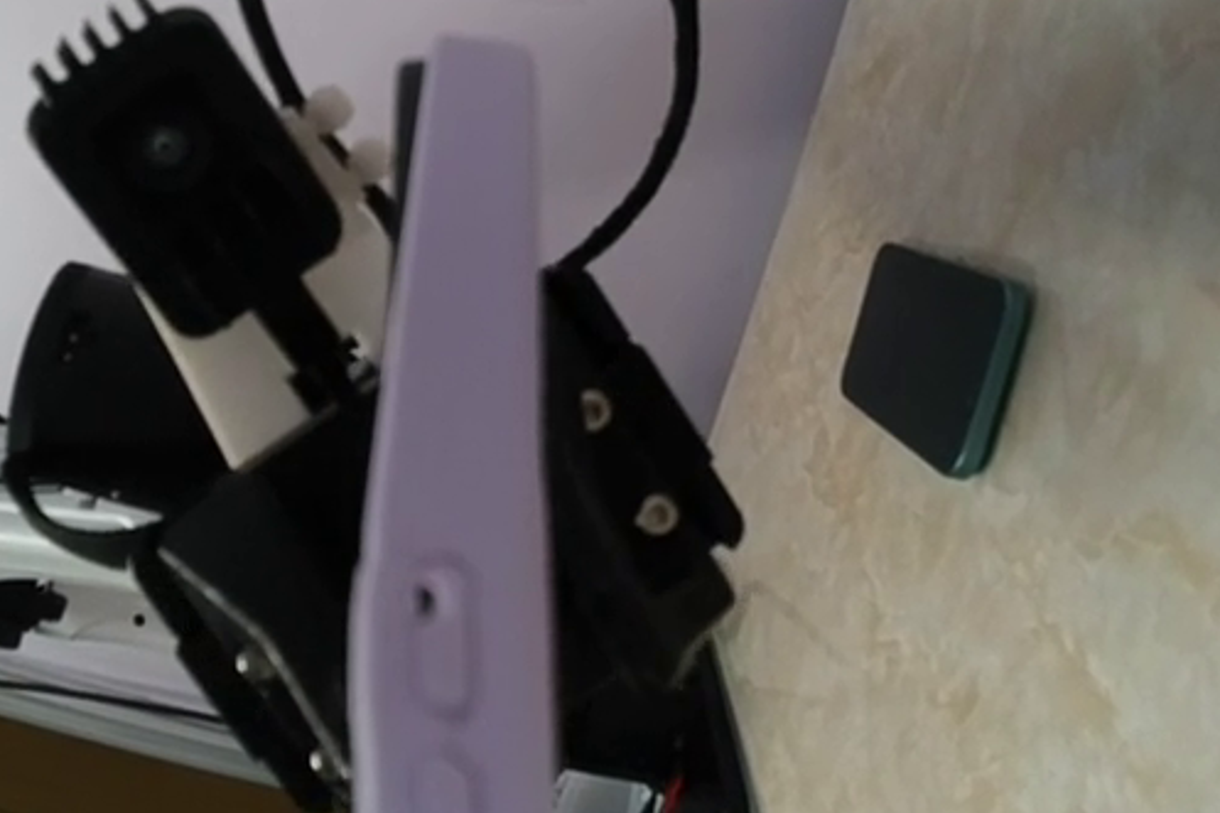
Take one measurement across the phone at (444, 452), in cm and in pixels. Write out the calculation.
True span ≈ 1.2 cm
Edges: (370, 453), (544, 451)
Apparent span = √((544 − 370)² + (453 − 451)²) = 174 px
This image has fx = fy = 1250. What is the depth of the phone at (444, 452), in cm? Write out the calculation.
Depth = focal length × true span ÷ apparent span = 1250 × 1.2 ÷ 174 = 8.6 cm
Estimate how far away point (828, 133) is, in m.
0.676
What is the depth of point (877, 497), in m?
0.494
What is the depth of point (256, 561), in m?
0.180
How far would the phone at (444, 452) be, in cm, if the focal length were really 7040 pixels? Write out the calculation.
Depth = focal length × true span ÷ apparent span = 7040 × 1.2 ÷ 174 = 48.6 cm
